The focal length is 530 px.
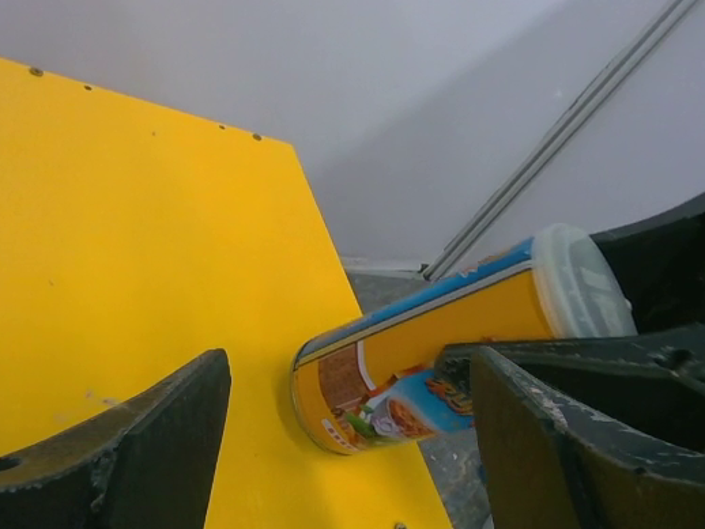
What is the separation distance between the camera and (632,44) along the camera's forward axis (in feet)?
2.852

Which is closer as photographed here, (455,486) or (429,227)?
(455,486)

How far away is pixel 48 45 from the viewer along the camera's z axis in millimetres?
538

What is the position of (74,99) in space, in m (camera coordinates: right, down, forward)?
(-0.189, -0.112, 0.365)

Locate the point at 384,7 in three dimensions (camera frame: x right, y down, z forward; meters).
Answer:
(0.038, -0.306, 0.642)

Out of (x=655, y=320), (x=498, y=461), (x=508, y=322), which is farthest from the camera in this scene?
(x=655, y=320)

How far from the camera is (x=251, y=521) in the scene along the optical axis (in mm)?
228

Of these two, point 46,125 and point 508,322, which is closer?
point 508,322

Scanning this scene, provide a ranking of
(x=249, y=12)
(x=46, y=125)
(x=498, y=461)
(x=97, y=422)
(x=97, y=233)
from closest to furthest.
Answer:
(x=97, y=422)
(x=498, y=461)
(x=97, y=233)
(x=46, y=125)
(x=249, y=12)

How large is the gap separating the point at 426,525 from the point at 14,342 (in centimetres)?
21.9

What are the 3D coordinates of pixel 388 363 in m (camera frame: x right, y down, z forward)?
(0.015, 0.042, 0.222)

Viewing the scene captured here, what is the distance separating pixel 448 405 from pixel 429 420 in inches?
0.56

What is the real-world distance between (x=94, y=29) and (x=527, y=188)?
776 mm

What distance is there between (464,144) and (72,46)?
0.591 metres

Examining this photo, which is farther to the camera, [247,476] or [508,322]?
[247,476]

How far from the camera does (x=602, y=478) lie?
65 mm

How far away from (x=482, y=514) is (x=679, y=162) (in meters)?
0.622

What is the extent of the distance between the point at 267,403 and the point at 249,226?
0.460ft

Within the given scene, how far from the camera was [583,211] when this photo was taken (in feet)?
3.090

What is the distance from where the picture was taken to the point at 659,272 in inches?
8.58

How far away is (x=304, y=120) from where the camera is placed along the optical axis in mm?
723

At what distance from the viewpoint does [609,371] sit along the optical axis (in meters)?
0.158

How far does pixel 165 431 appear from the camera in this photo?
0.098 meters
